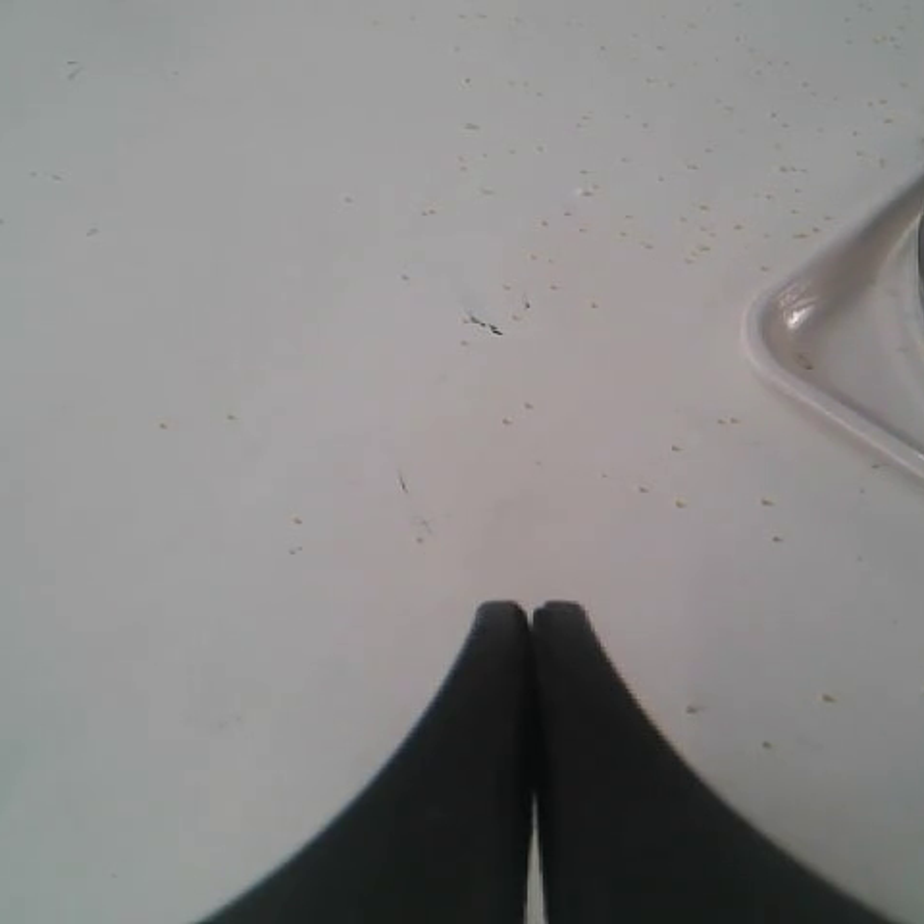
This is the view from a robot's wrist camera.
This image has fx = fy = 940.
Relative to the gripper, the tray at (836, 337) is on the right.
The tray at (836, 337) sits 31 cm from the camera.
